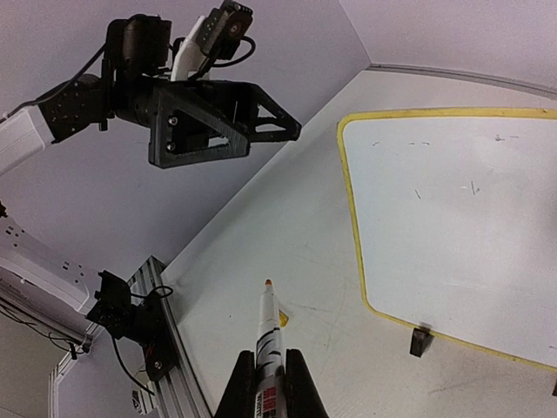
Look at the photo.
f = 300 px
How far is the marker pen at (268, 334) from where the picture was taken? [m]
0.104 m from the camera.

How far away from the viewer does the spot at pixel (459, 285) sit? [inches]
Somewhere near 8.2 in.

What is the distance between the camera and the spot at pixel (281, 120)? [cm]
Roughly 28.9 cm.

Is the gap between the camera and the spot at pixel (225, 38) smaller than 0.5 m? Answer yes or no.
yes

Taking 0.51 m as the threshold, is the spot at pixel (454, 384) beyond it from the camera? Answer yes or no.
no

